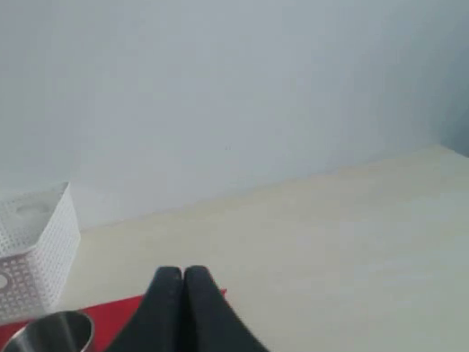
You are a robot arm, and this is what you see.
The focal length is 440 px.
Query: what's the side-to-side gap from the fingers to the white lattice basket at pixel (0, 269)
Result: The lateral move that lines the hand up with the white lattice basket at pixel (0, 269) is 19.9 cm to the left.
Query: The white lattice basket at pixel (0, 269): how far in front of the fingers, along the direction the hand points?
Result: Counting only the direction the gripper points, the white lattice basket at pixel (0, 269) is ahead of the jaw tips by 33.8 cm.
